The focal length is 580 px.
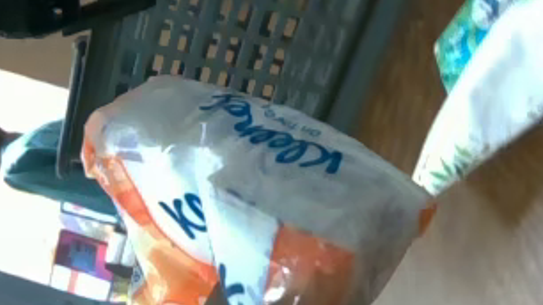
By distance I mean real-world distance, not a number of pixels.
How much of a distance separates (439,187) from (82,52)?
343mm

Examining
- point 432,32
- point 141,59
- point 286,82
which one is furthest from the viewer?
point 286,82

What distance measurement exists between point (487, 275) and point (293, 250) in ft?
0.96

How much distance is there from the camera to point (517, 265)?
0.31 m

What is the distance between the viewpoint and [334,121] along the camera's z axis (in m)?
0.61

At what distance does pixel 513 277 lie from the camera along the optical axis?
0.31m

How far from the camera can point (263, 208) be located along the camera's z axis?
75mm

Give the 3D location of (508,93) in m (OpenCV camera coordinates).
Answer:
(0.124, -0.031, 0.297)

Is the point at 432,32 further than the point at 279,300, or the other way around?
the point at 432,32

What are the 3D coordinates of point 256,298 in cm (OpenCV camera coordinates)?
(-0.2, 1.8, 7.2)

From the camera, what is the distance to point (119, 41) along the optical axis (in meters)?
0.51

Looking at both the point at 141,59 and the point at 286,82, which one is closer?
the point at 141,59

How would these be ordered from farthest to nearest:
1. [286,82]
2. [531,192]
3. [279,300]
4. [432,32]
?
[286,82] > [432,32] > [531,192] > [279,300]

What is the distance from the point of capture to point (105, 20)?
1.217ft

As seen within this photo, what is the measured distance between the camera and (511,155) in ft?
1.09

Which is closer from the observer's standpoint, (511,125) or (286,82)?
(511,125)

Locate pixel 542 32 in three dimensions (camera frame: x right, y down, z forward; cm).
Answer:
(12.8, -5.6, 26.5)

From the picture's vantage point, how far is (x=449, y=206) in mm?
385

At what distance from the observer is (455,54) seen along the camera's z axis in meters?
0.35

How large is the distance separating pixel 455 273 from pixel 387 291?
0.305ft

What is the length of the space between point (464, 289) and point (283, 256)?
30.8 centimetres

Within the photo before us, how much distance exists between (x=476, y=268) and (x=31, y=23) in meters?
0.30

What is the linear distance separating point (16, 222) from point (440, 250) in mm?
3035
